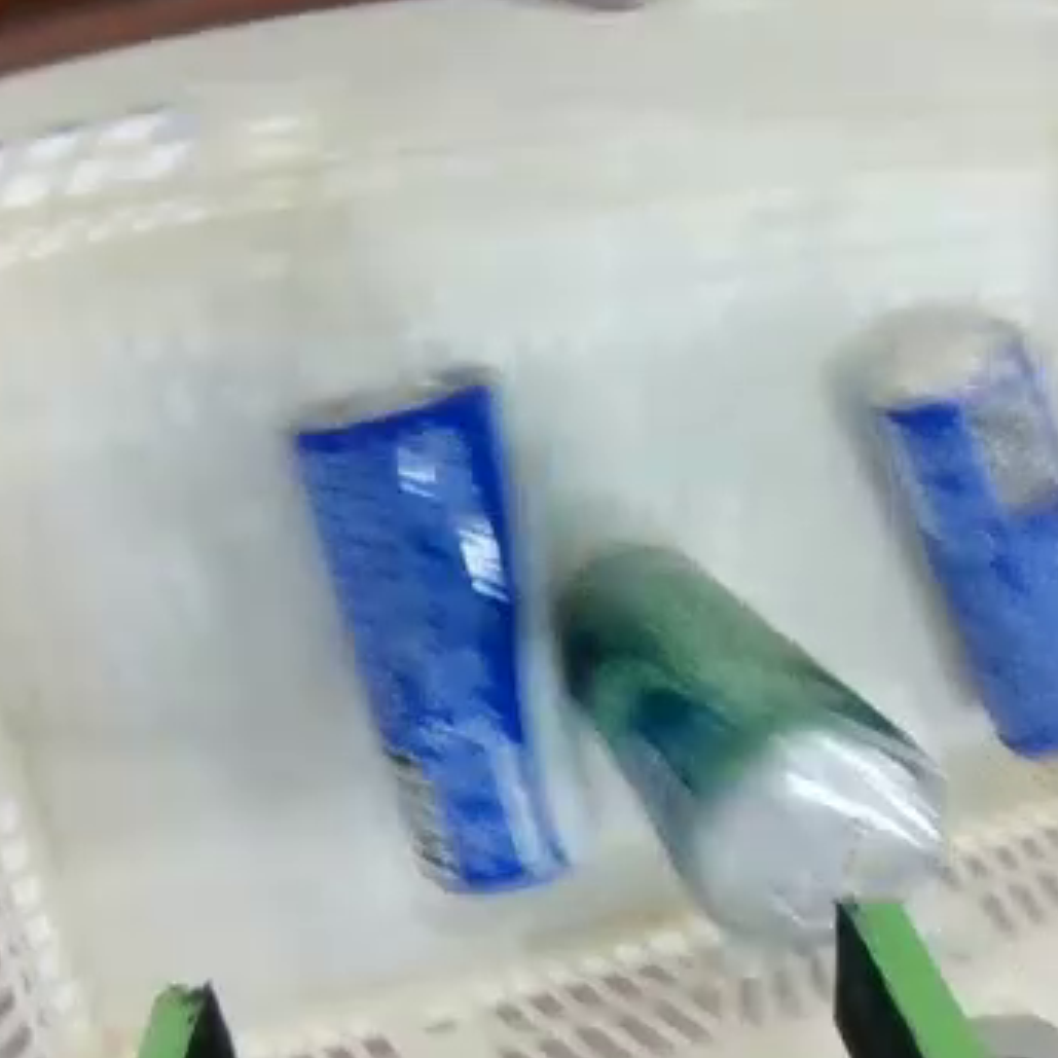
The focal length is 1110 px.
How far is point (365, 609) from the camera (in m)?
0.267
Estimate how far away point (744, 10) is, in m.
0.125
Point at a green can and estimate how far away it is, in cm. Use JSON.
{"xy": [788, 797], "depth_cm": 20.9}
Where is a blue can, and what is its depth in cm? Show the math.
Position in the image: (405, 467)
Edges: (355, 654), (528, 620)
Apparent span = √((528 − 355)² + (654 − 620)²) = 176 px
Real span ≈ 4.3 cm
Distance = focal length × real span / apparent span = 1110 × 4.3 / 176 = 27.1 cm
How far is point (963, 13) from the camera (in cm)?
13.0
